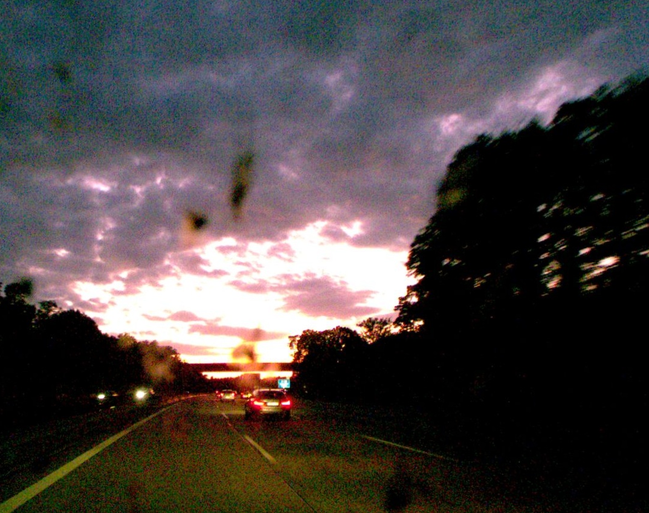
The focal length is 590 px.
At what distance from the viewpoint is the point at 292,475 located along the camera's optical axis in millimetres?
9454

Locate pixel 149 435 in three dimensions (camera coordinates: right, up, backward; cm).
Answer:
(-517, -526, -1679)

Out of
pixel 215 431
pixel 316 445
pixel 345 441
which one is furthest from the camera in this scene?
pixel 215 431

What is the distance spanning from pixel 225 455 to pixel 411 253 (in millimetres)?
64675

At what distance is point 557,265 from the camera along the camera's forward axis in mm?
68766

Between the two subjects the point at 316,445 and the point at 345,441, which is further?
the point at 345,441

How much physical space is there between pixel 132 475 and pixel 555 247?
2116 inches

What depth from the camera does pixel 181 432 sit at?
1806 centimetres

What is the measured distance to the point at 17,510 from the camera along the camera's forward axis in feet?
20.0

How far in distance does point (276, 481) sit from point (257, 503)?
1823mm

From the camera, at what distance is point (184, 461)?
11.0 meters

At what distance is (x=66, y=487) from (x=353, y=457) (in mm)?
6346

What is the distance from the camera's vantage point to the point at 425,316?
74595 mm

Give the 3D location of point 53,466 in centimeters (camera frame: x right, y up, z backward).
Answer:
(-497, -377, -981)

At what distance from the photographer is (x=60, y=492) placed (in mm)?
7321

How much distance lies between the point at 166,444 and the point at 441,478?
7639 mm

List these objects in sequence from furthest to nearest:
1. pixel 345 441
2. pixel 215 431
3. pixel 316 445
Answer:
1. pixel 215 431
2. pixel 345 441
3. pixel 316 445

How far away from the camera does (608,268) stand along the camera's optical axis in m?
57.6

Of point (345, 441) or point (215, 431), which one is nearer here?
point (345, 441)

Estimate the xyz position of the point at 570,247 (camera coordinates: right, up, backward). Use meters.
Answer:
(21.03, 0.21, -59.43)

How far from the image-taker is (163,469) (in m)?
9.86

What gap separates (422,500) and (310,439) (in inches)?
362
